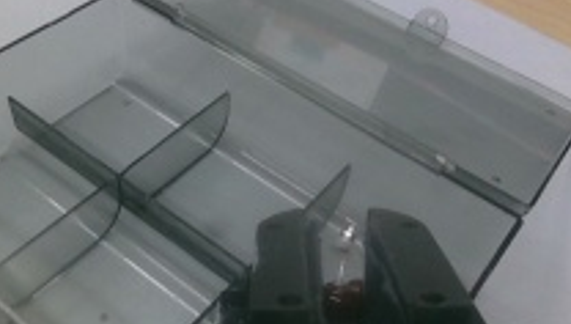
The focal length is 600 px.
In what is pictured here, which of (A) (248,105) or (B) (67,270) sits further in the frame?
(A) (248,105)

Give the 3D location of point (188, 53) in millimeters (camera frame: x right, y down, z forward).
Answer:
(-40, -43, 248)

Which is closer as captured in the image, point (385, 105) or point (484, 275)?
point (484, 275)

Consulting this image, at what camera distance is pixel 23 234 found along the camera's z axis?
216 millimetres

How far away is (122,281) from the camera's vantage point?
20.6 cm

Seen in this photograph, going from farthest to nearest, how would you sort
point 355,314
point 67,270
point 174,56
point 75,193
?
point 174,56 > point 75,193 > point 67,270 > point 355,314

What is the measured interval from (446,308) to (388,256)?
0.01m

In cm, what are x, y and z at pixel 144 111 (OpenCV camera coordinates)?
(-6.2, -2.2, 26.5)

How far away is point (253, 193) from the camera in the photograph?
0.24m

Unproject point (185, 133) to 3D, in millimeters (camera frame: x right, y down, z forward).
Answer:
(-38, -11, 230)

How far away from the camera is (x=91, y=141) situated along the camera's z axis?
0.824ft

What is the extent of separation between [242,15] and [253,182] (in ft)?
0.38

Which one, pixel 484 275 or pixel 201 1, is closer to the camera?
pixel 484 275

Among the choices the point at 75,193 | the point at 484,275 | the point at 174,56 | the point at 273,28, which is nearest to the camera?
the point at 484,275

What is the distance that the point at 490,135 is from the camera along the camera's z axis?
27.5 cm

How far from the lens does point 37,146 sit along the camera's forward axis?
0.801 feet

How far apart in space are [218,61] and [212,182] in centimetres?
4.7

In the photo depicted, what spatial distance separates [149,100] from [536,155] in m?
0.17

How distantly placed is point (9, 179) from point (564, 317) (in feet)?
0.71

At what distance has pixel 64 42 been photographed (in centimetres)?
24.0

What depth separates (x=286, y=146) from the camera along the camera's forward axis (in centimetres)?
25.2

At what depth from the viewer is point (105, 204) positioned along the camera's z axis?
0.721ft

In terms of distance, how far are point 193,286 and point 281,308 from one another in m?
0.14
